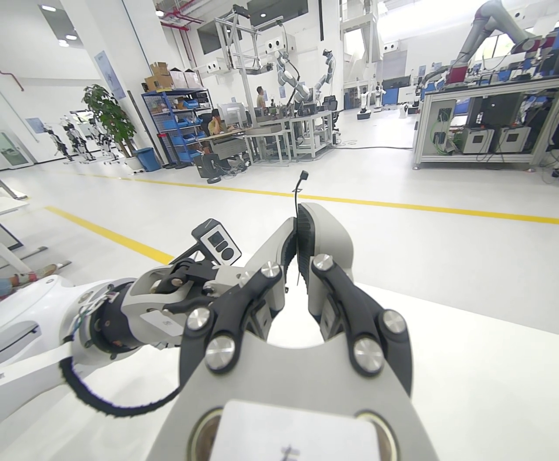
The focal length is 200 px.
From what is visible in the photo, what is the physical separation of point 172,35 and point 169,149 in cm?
398.2

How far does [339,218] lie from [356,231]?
26.3cm

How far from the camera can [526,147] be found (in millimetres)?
2247

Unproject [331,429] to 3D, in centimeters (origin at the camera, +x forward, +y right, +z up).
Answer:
(4.4, 0.8, -4.8)

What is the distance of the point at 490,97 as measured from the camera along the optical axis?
2.280 m

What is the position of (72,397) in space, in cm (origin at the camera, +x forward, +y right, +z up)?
(34.5, -40.5, -32.8)

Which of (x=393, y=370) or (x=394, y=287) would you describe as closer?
(x=393, y=370)

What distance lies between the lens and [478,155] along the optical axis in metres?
2.363

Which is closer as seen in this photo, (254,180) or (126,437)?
(126,437)

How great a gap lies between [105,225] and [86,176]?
383.8cm

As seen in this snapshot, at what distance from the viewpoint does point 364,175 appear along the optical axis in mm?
2866

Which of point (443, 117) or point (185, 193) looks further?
point (185, 193)

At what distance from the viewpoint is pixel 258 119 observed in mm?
4048

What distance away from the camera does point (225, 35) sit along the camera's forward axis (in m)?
3.388

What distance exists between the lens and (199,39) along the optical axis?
19.112 ft

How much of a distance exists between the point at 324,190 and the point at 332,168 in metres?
0.871

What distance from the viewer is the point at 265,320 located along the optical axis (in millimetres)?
85
